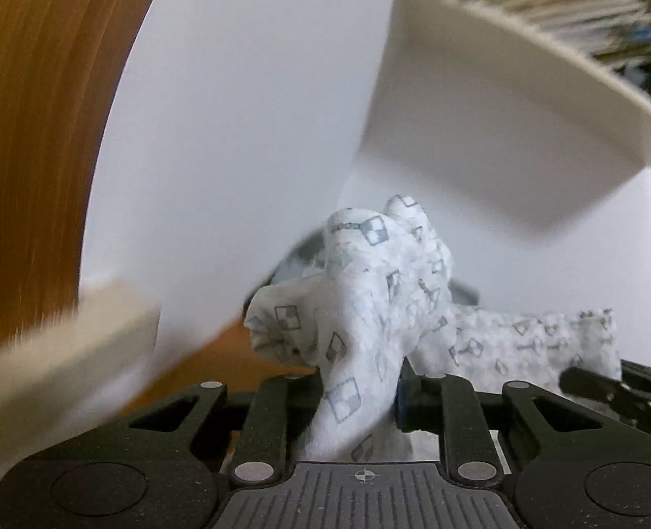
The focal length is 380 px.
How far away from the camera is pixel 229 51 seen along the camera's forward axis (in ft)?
0.608

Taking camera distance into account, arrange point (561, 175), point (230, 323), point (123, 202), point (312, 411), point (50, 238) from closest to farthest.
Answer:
1. point (312, 411)
2. point (50, 238)
3. point (123, 202)
4. point (230, 323)
5. point (561, 175)

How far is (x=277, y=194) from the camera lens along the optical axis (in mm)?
375

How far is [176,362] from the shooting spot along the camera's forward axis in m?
0.283

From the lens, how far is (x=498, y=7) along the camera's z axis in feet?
1.261

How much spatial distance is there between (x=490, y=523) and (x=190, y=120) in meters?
0.209

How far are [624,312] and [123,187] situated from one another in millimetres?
863

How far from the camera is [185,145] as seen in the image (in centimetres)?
19.4

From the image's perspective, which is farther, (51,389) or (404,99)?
(404,99)

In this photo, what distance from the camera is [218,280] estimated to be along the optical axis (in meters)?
0.319

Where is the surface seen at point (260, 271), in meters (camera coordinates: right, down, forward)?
(-0.073, 0.008, 0.428)

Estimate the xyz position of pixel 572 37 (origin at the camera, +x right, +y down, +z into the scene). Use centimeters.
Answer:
(32.9, -31.6, 37.3)

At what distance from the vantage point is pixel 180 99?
6.67 inches

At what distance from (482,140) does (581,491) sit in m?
0.672

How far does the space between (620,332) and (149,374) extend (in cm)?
84.6

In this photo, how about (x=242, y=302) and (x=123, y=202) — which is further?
(x=242, y=302)

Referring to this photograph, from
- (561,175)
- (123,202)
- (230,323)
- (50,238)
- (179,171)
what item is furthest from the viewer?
(561,175)

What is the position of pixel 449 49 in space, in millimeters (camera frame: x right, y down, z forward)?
(211, -386, 578)

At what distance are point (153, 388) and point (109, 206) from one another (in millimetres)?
152

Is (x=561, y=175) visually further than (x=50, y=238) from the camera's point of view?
Yes

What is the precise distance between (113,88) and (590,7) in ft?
1.931

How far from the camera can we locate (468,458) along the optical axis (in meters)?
0.061

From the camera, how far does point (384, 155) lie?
0.663 metres
